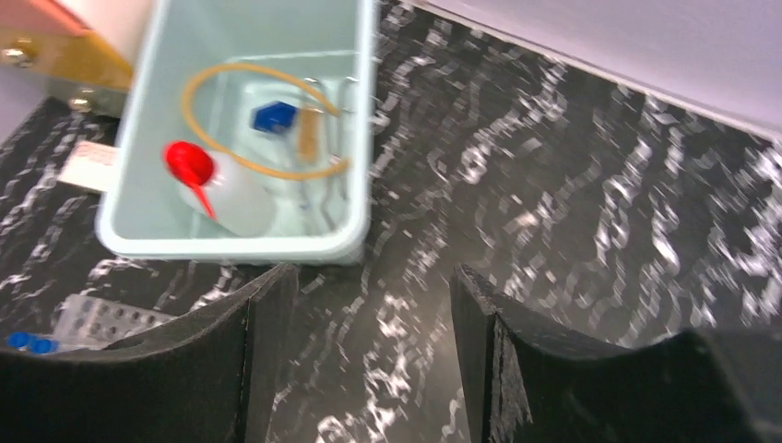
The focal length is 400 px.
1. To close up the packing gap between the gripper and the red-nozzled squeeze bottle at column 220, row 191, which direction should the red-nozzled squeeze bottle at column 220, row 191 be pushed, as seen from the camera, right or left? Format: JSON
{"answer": "right"}
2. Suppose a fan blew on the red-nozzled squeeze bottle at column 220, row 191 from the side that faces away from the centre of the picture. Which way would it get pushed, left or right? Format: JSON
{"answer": "right"}
